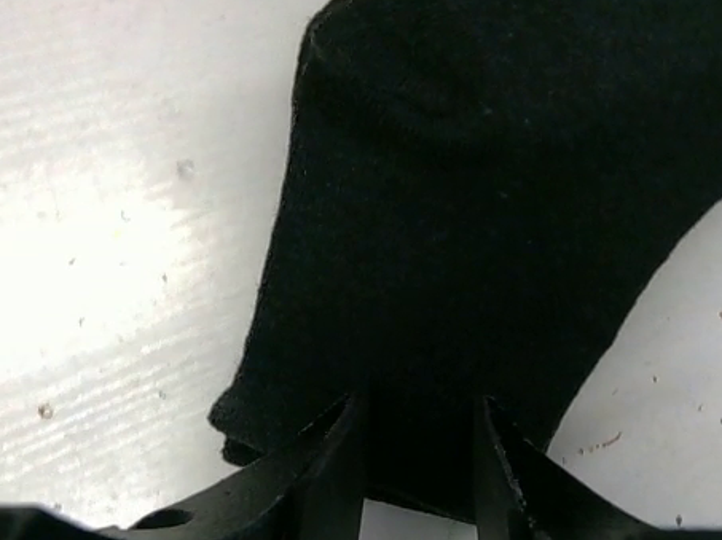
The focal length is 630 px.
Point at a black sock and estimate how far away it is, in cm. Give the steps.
Pixel: (518, 123)
Opposite edges: (336, 0), (659, 265)
Apparent span = √((659 - 336)² + (265 - 0)²) = 418 px
Actual span ≈ 10.4 cm
Distance = focal length × actual span / apparent span = 630 × 10.4 / 418 = 15.7 cm
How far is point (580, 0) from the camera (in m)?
0.150
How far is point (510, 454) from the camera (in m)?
0.103
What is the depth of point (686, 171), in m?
0.164
